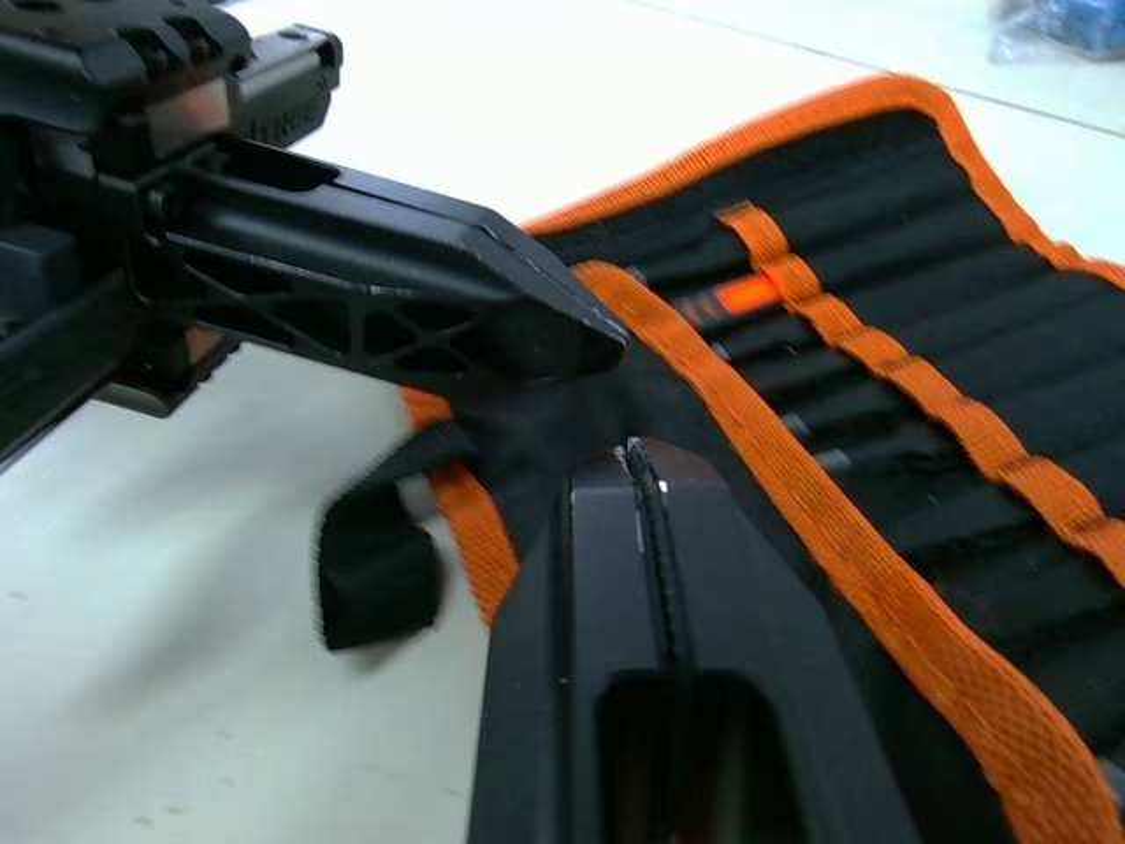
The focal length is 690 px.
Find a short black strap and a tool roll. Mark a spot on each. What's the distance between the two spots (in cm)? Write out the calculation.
Short black strap: pixel (377, 561), depth ~ 12.4 cm
Tool roll: pixel (888, 361), depth ~ 14.9 cm
Gap across the image ~ 11.1 cm
Depth gap = 14.9 - 12.4 = 2.5 cm
Distance = sqrt(gap across the image**2 + depth gap**2) = sqrt(11.1**2 + 2.5**2) = 11.4 cm
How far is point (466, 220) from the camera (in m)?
0.11
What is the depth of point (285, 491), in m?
0.15
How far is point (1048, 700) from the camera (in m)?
0.10
